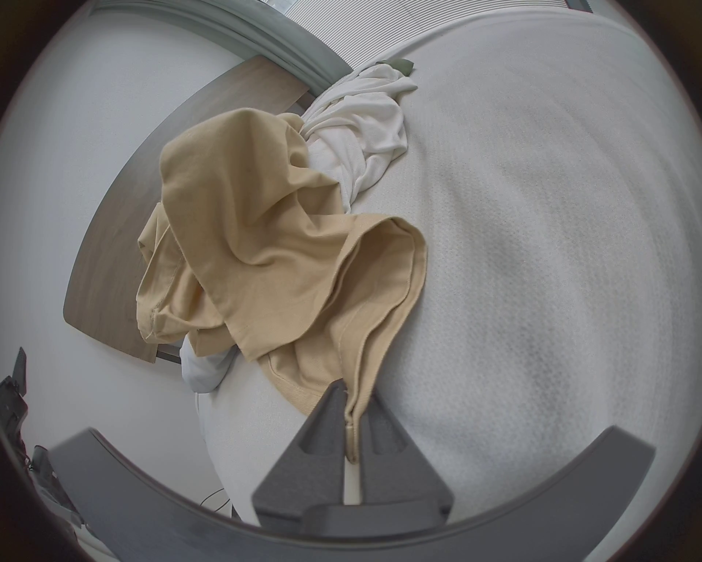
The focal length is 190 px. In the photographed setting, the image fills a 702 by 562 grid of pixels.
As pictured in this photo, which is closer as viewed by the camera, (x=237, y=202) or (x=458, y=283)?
(x=458, y=283)

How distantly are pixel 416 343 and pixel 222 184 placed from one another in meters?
0.117

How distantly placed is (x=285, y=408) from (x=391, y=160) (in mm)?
182

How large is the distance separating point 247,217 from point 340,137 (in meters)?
0.099

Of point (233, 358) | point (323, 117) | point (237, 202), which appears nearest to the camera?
point (237, 202)

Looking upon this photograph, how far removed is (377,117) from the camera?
0.398 ft

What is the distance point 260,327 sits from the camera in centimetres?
10.2

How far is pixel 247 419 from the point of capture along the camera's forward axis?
0.397ft

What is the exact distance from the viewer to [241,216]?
94 mm

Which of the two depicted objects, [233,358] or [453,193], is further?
[233,358]

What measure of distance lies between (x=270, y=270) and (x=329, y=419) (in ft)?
0.277

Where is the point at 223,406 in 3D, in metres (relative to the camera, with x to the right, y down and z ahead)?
(-0.137, 0.135, 0.159)

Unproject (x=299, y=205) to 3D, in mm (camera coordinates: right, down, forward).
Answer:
(-29, -43, 102)

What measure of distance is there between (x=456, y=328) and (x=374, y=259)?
0.147ft

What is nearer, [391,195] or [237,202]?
[237,202]

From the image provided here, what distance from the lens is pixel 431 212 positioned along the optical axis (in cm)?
8.6

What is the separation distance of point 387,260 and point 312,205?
63mm

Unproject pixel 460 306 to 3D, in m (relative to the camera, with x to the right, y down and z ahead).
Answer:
(0.040, 0.009, 0.063)

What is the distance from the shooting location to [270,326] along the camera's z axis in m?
0.101

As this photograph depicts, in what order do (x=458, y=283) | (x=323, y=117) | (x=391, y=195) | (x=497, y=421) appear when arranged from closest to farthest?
(x=497, y=421)
(x=458, y=283)
(x=391, y=195)
(x=323, y=117)

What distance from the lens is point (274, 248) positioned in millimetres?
107

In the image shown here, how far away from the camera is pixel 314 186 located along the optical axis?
0.347 ft

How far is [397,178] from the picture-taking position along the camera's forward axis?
0.113m
